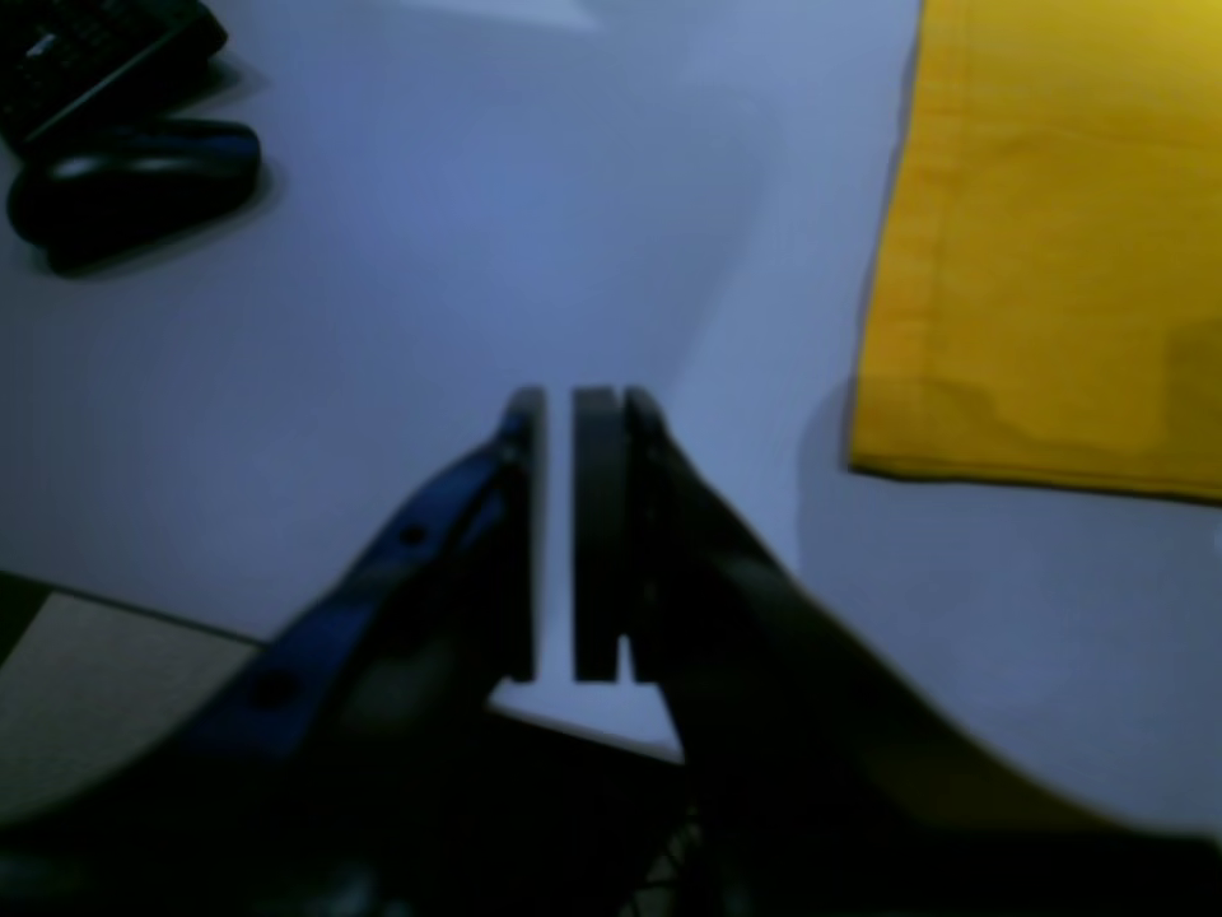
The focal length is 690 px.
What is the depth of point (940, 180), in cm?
25.9
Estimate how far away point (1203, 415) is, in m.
0.188
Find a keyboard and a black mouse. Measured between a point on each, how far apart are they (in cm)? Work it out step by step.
Keyboard: at (74, 50), depth ≈ 39.1 cm
Black mouse: at (130, 184), depth ≈ 30.7 cm
Offset across the image ≈ 14.3 cm
Depth offset = 39.1 - 30.7 = 8.4 cm
Distance = sqrt(offset across the image^2 + depth offset^2) = sqrt(14.3^2 + 8.4^2) = 16.6 cm
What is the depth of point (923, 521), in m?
0.184
